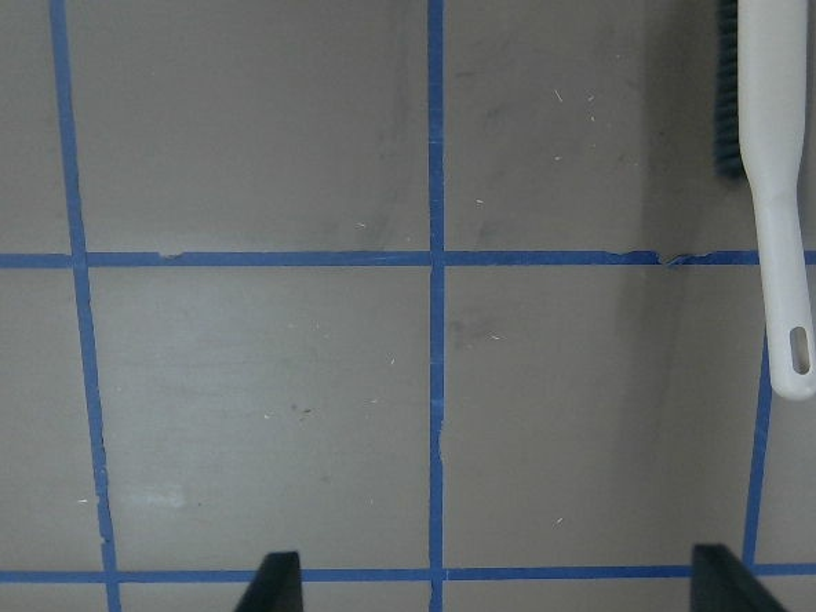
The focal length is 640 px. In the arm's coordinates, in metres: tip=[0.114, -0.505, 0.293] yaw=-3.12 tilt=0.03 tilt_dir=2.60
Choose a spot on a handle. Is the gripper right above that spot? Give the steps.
Handle: pixel (789, 327)
Spot straight below the gripper: (453, 364)
Gap right in the picture ~ 0.193 m
Gap up in the picture ~ 0.032 m
Picture right, in the arm's axes = (cos(yaw), sin(yaw)) = (cos(-3.12), sin(-3.12)) = (-1.000, -0.022)
Picture up, in the arm's axes = (-sin(yaw), cos(yaw)) = (0.022, -1.000)
Move = gap right * picture right + gap up * picture up = 0.193 * (-1.000, -0.022) + 0.032 * (0.022, -1.000) = (-0.192, -0.036) m
New position = tip + move = (0.114, -0.505) + (-0.192, -0.036) = (-0.078, -0.541) m
Length of the move = sqrt((-0.192)**2 + (-0.036)**2) = 0.195 m
Lined up (within 0.02 m)? 0.195 >= 0.02, so no
